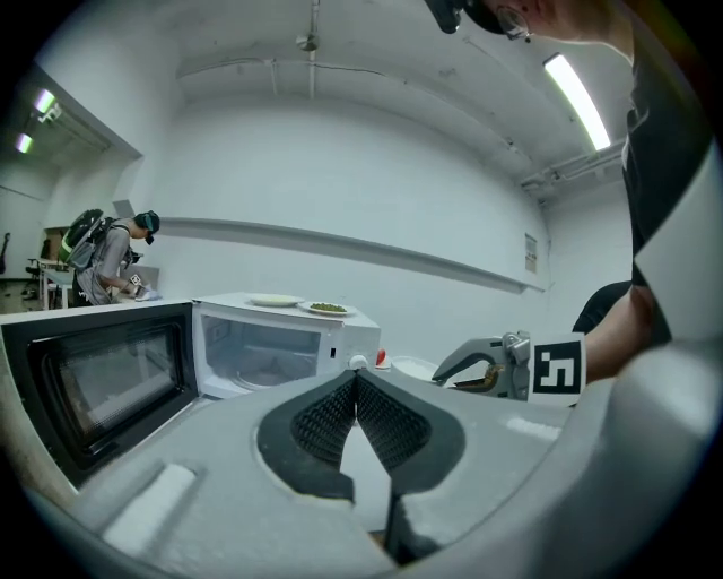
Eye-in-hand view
closest between the spot at pixel column 452, row 252 and the spot at pixel column 214, row 366 ... The spot at pixel column 214, row 366.
the spot at pixel column 458, row 173 camera distance ... 1.62 m.
closer one (the spot at pixel column 254, row 228, the spot at pixel column 463, row 197) ... The spot at pixel column 254, row 228.
the spot at pixel column 418, row 279 observed depth ... 1.66 m.
the spot at pixel column 450, row 210 distance to camera ... 1.59 m.
the spot at pixel column 418, row 279 to the spot at pixel column 458, row 173 straight line ... 1.38 m.
